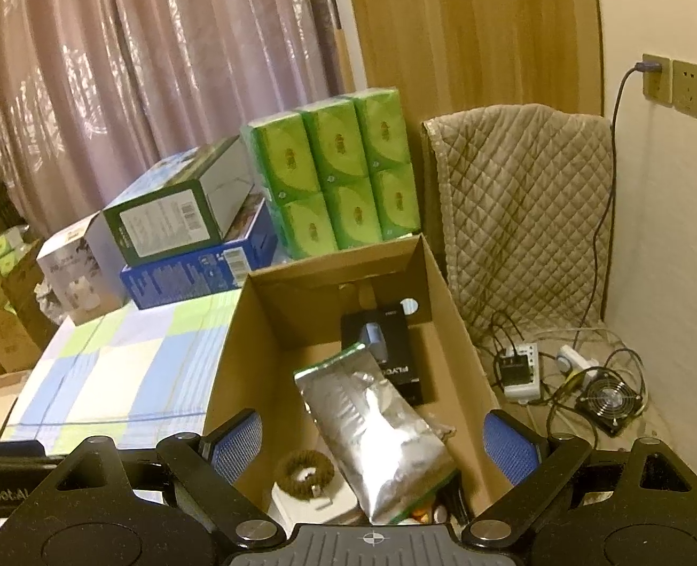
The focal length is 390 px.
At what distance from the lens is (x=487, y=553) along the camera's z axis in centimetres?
4.7

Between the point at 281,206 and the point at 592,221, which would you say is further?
the point at 592,221

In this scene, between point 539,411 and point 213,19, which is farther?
point 213,19

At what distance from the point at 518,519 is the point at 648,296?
0.854 m

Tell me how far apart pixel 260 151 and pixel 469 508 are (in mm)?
540

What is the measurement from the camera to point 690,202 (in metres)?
0.491

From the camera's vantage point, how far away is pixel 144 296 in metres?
0.702

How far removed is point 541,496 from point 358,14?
0.762m

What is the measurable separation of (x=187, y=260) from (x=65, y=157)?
1.442 meters

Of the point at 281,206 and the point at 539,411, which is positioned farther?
the point at 539,411

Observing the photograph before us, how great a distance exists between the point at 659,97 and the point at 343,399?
0.722 metres

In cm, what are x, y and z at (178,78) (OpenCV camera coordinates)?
(-69.5, -84.0, 137.2)

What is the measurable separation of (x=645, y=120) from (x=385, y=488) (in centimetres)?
76.7

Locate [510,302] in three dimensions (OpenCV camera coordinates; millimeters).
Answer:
(362, 39, 844)

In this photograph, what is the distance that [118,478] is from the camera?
63mm

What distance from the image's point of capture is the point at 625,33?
521 millimetres

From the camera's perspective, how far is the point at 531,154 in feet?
2.297

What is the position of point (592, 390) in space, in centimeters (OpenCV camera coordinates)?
(48.9, 20.8, 67.5)

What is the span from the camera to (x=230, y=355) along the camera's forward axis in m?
0.368

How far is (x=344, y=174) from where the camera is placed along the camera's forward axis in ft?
2.088

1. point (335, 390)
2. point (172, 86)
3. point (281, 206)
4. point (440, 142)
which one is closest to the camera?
point (335, 390)

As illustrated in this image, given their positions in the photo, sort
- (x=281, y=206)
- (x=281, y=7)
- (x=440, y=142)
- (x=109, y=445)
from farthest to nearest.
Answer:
(x=281, y=7), (x=440, y=142), (x=281, y=206), (x=109, y=445)

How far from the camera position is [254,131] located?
1.838 ft
